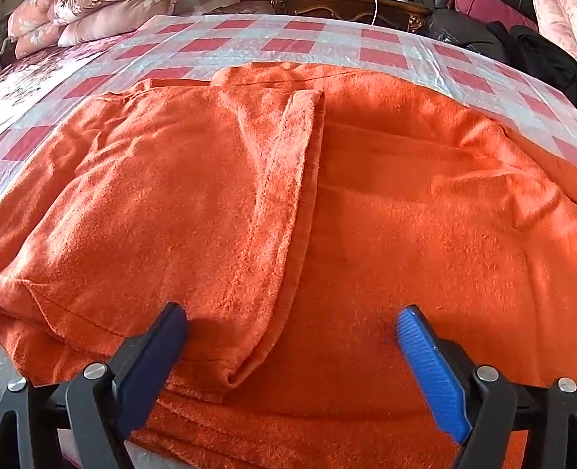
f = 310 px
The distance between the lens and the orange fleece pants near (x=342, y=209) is 6 inches.
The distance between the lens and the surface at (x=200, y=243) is 5 inches.
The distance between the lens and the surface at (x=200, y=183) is 6 inches.
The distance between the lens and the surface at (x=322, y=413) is 4 inches.
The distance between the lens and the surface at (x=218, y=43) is 13 inches.
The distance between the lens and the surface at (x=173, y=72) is 11 inches.
